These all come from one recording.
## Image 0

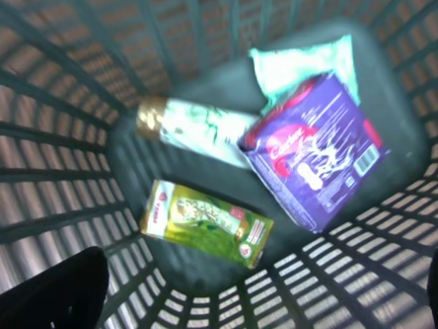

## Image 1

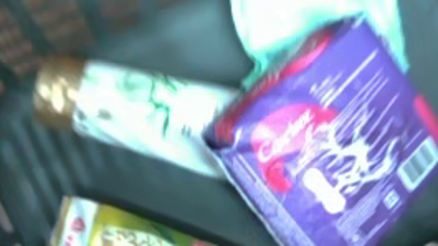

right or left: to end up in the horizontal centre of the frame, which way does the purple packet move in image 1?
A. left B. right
A

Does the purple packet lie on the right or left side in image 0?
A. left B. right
B

